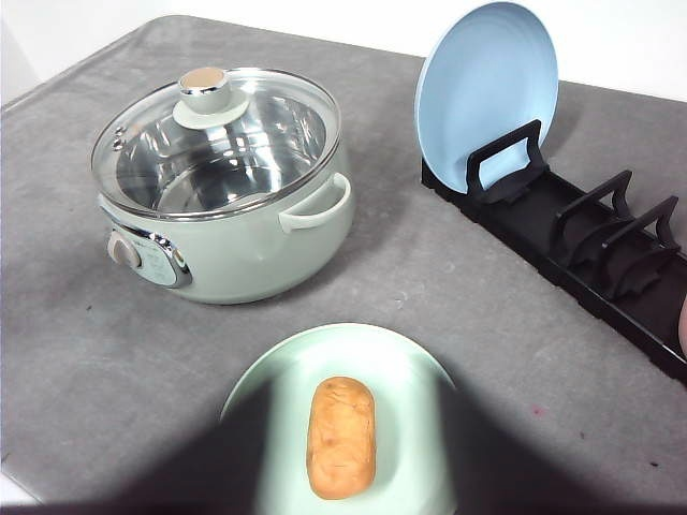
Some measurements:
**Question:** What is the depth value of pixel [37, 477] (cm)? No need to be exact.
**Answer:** 40

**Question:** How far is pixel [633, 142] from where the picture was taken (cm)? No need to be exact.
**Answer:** 63

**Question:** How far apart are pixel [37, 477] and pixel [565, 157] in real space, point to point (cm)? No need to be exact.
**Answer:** 66

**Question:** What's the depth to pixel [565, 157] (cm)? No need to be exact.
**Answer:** 62

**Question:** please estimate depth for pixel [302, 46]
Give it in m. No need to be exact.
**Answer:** 0.89

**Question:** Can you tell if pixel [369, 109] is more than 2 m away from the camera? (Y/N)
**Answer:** N

